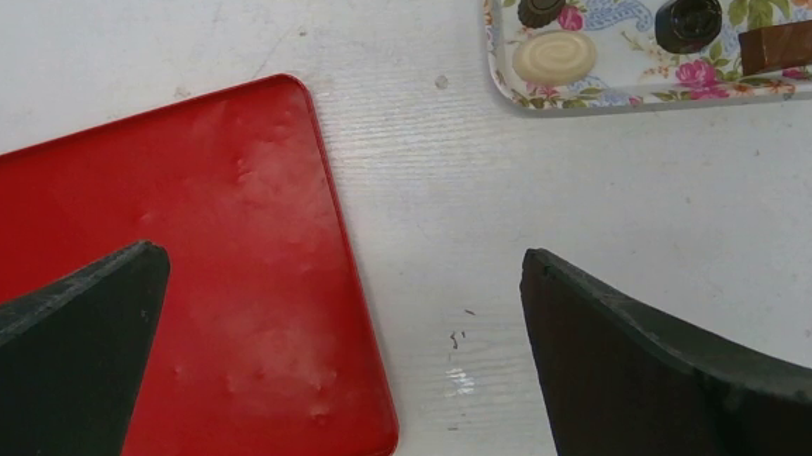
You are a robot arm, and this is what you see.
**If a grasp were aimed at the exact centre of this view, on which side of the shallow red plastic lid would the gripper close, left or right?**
right

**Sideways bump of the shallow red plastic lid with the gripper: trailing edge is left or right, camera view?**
right

